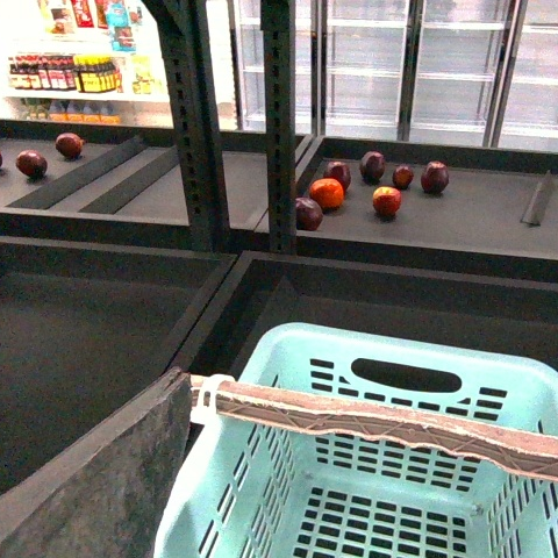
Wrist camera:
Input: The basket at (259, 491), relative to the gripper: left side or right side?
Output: left
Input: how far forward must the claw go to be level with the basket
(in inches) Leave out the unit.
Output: 7.2
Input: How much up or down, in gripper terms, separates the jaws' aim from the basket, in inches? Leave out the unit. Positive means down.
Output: +11.4
